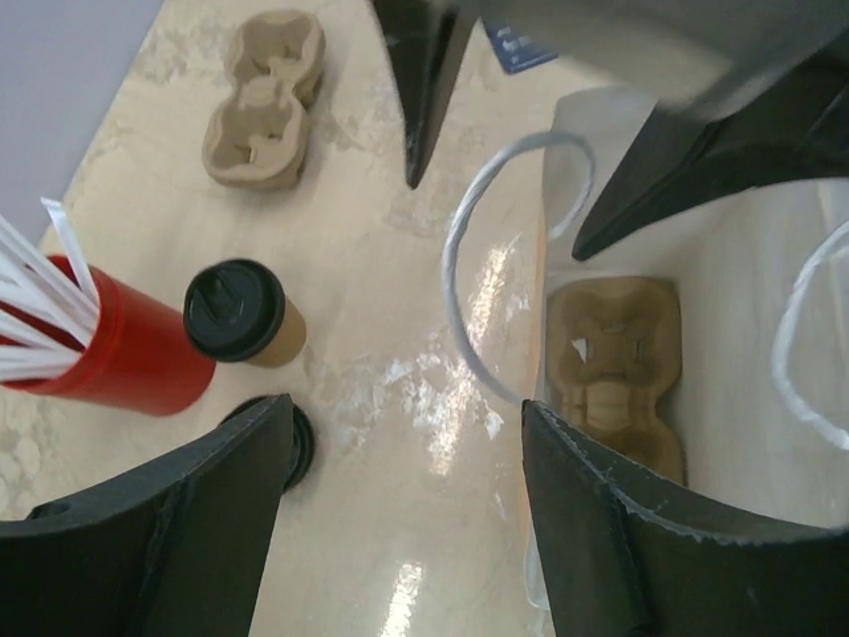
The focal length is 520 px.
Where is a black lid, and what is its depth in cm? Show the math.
Position in the image: (234, 308)
Endpoints: (183, 310), (284, 310)
Size in pixels = 284 - 183 = 101 px
Real size ≈ 8.3 cm
Distance from the camera = focal length * real size / size in pixels = 520 * 8.3 / 101 = 42.7 cm
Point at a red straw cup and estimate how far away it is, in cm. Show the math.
Position in the image: (139, 365)
Endpoints: (95, 402), (150, 298)
Size in pixels = sqrt((150 - 95)^2 + (402 - 298)^2) = 118 px
Real size ≈ 9.6 cm
Distance from the camera = focal length * real size / size in pixels = 520 * 9.6 / 118 = 42.3 cm
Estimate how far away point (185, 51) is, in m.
0.658
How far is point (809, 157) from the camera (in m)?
0.109
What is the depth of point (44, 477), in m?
0.509
